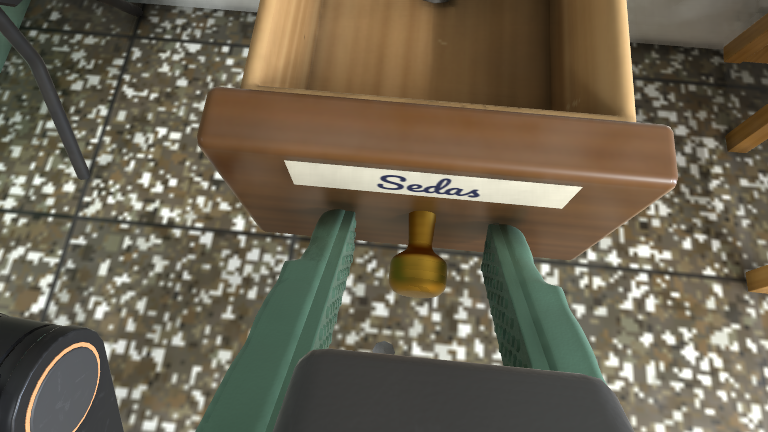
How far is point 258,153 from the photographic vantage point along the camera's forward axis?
13.1 centimetres

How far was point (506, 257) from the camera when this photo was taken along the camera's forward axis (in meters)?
0.142

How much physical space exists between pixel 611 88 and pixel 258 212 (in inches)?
4.77

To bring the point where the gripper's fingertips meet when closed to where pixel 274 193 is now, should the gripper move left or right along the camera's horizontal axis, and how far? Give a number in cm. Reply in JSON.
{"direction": "left", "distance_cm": 4.6}

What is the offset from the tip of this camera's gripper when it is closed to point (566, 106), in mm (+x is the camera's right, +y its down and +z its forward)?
(58, -50, 23)

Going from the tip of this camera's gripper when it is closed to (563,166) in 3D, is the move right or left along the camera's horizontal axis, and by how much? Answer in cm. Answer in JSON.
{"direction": "right", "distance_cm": 3.4}

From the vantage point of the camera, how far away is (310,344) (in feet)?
0.330

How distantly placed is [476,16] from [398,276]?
0.453ft

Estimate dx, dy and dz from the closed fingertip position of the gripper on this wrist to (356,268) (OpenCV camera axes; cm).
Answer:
(-6.0, 8.4, 71.0)

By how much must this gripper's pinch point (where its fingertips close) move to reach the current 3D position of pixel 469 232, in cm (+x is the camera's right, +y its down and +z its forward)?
(1.8, -0.2, 0.7)

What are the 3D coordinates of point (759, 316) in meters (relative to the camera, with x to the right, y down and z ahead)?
(0.637, 0.171, 0.851)

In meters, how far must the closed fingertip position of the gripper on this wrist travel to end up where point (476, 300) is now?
0.720

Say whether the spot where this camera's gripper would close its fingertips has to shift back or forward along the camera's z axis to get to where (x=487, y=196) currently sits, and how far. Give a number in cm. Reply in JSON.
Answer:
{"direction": "back", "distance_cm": 2.7}

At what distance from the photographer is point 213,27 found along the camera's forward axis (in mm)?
1051

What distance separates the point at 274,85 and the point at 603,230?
0.116 m

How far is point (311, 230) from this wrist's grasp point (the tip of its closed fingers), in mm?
46

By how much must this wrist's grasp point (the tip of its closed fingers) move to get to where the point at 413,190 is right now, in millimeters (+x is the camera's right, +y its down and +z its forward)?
(-3, -15, -25)

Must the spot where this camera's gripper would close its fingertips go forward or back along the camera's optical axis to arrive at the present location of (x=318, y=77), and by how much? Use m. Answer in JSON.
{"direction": "forward", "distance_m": 0.048}

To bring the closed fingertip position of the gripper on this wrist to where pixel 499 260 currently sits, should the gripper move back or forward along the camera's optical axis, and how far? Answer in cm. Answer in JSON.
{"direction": "back", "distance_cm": 2.7}

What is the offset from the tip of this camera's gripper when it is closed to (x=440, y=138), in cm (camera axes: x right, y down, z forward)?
(0.3, -2.8, -3.8)
